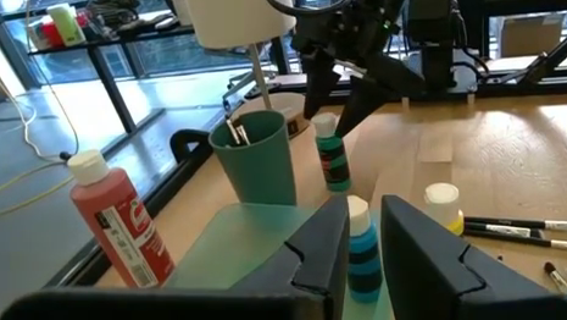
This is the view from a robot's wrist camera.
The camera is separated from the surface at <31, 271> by 196 cm.
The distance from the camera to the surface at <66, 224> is 225 cm.
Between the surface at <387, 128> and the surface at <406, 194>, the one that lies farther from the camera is the surface at <387, 128>.
